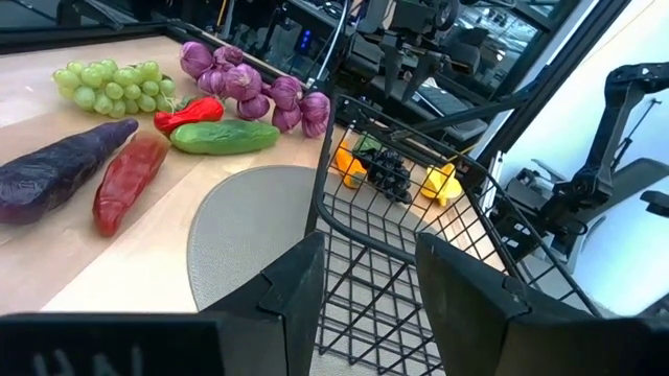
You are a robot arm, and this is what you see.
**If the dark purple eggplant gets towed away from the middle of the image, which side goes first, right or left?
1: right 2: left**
2

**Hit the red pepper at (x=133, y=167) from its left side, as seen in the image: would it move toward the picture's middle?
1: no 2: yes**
2

